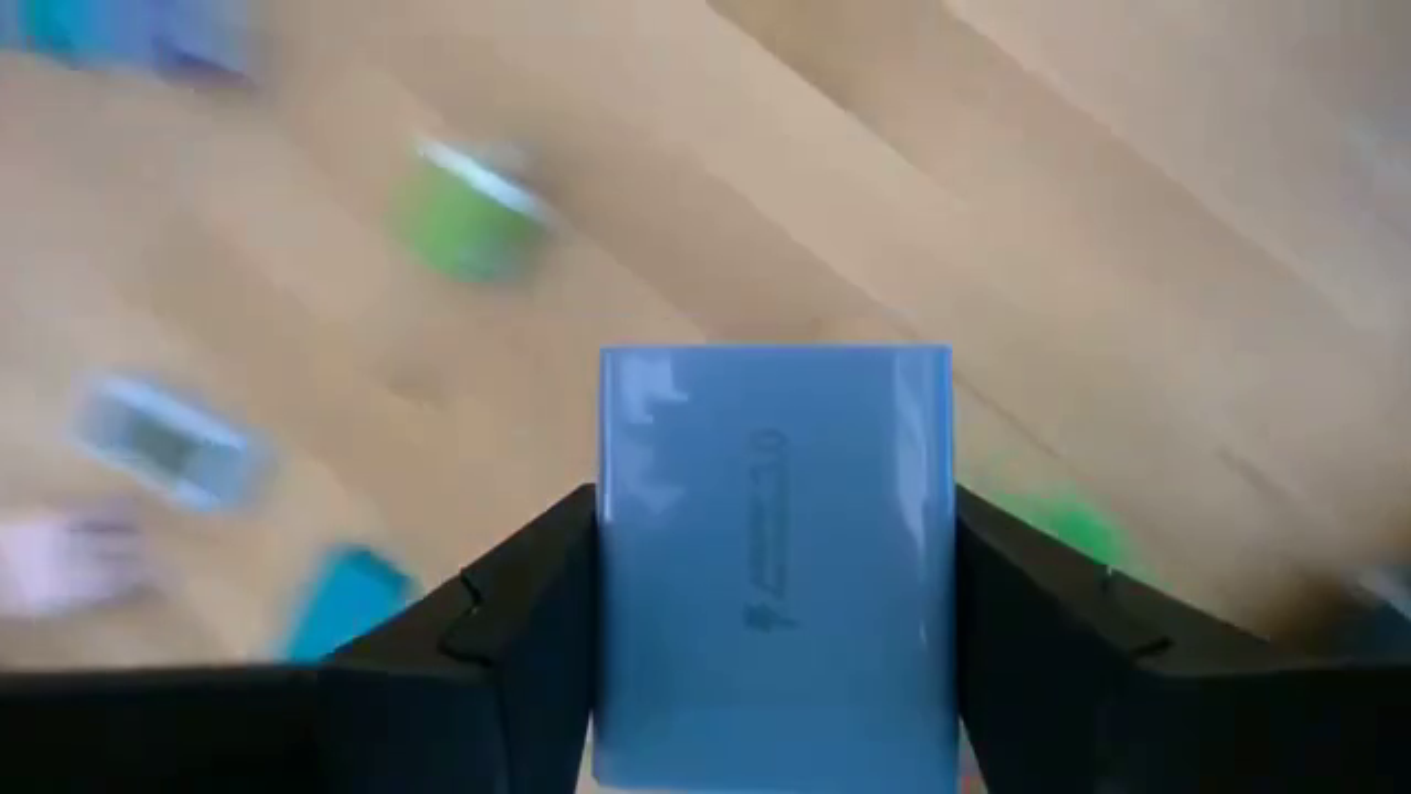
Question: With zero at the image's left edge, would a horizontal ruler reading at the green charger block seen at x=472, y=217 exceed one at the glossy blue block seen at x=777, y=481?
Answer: No

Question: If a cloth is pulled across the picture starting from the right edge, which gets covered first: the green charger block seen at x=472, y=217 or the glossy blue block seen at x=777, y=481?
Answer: The glossy blue block

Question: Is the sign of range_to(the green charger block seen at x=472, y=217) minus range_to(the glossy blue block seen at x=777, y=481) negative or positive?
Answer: Positive

